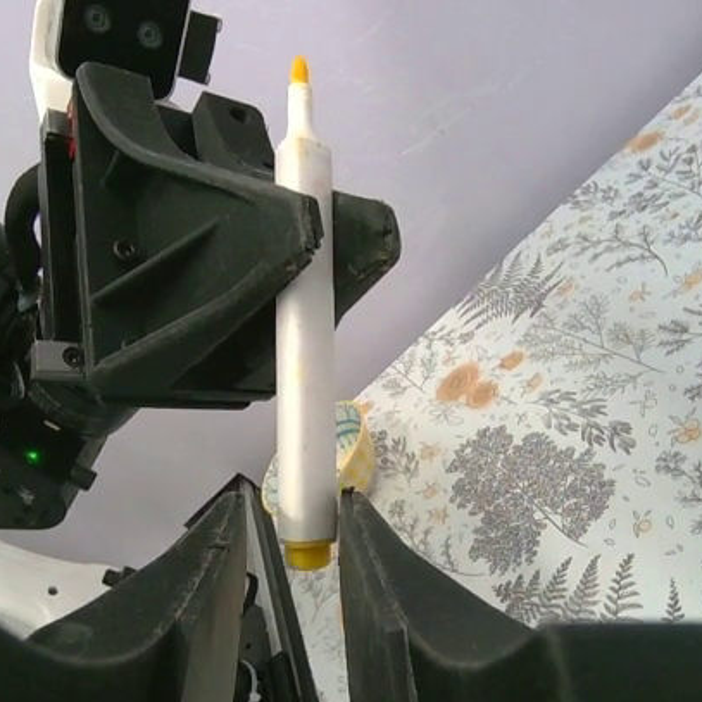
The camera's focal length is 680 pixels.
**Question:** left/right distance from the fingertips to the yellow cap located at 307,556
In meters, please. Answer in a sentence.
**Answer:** The side offset from the fingertips to the yellow cap located at 307,556 works out to 0.003m to the right.

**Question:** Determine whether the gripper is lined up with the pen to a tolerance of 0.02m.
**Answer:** no

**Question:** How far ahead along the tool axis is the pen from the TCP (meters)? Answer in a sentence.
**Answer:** The forward offset of the pen from the gripper's fingertips along the tool axis is 0.029m.

